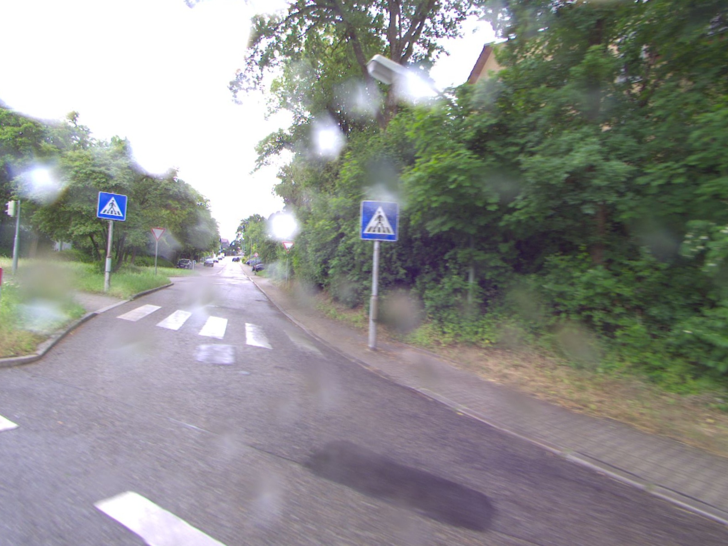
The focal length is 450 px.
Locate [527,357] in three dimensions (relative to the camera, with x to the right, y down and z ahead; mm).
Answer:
(3058, 1536, 8462)

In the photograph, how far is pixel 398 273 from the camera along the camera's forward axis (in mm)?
12295

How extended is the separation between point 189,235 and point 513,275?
2469 inches

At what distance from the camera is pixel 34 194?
16.1 metres

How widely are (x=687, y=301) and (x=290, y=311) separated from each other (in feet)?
41.6

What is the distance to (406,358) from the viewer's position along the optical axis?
922 centimetres

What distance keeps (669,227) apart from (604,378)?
317 cm

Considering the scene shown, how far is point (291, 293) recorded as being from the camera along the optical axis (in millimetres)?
25098

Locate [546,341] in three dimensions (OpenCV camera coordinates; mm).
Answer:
(3377, 1239, 8408)

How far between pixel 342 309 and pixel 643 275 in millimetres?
9847

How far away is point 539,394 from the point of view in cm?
702

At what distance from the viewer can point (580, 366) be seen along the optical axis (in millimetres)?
7765

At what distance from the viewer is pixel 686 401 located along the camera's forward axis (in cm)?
638

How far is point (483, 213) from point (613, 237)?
2507mm

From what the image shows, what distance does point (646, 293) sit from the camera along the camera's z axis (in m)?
7.54

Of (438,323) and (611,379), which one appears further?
(438,323)

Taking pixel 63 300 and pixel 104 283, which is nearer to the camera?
pixel 63 300

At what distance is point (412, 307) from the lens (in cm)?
1162

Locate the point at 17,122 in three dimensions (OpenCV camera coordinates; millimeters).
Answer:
(-29698, -12441, 38040)

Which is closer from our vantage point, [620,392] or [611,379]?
[620,392]

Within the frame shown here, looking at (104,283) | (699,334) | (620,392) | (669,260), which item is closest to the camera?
(699,334)

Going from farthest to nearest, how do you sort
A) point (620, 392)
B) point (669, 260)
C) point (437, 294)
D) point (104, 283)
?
point (104, 283) > point (437, 294) > point (669, 260) > point (620, 392)

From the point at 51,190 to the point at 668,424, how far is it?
19.4 meters
